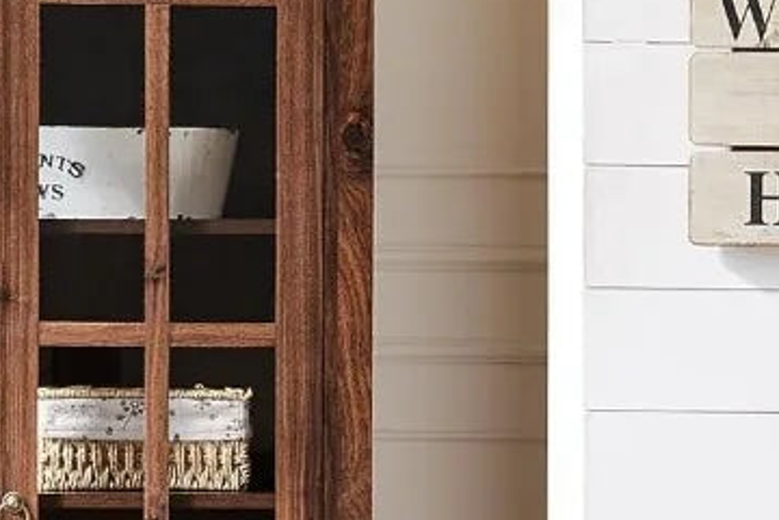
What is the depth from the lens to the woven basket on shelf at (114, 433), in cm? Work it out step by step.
Edge pixels: (37, 440), (251, 440)
True size parallel to the image plane ≈ 25.4 cm
Size in the image = 251 - 37 = 214 px
Focal length ≈ 2570 px
Depth = focal length · true size / size in the image = 2570 · 25.4 / 214 = 305.0 cm
